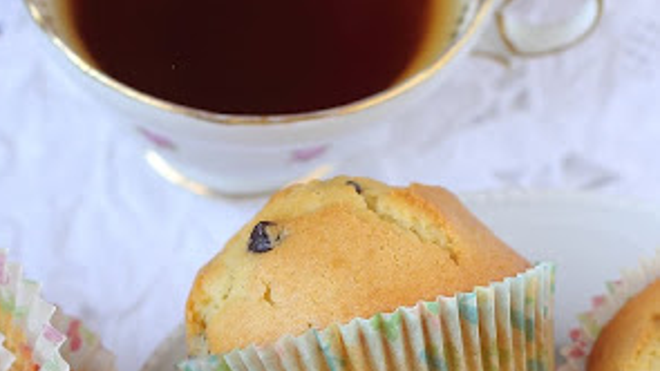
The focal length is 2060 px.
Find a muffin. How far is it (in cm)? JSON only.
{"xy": [370, 347], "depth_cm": 34.4}
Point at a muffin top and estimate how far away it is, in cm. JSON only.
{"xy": [338, 260], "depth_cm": 34.9}
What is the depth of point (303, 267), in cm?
35.0
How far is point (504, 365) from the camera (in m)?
0.357
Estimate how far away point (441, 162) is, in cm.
42.7
